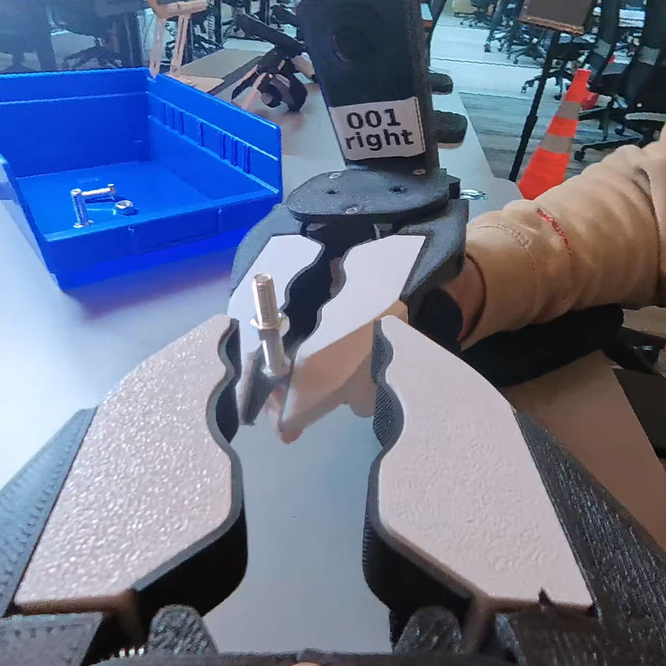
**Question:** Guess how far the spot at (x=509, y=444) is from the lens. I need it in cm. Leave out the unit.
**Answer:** 8.7

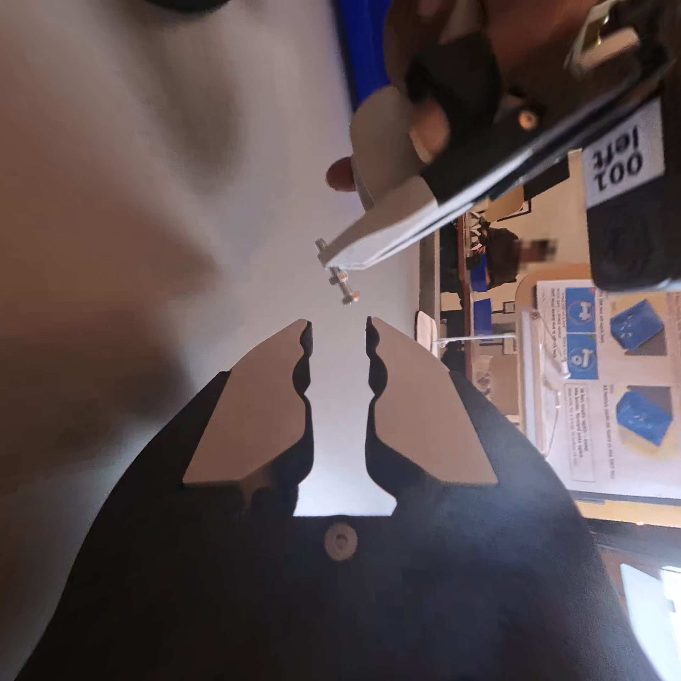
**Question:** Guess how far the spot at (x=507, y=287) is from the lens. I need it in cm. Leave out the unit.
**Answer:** 329.7

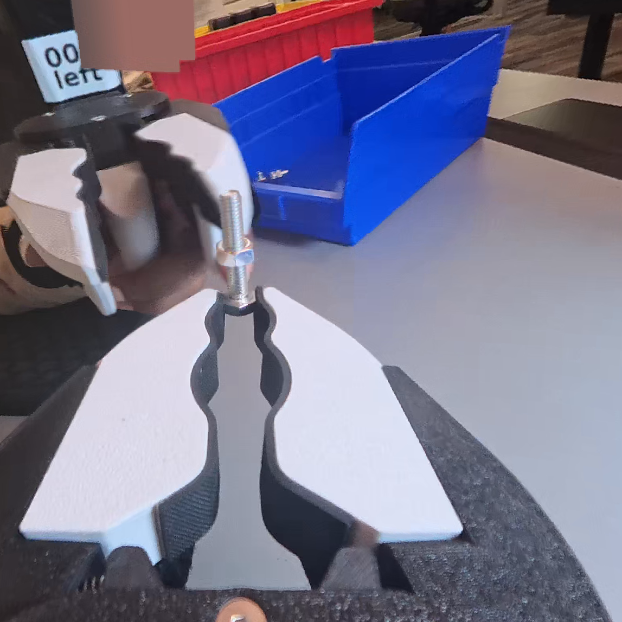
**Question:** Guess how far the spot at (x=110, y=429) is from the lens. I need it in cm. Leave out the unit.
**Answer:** 7.4

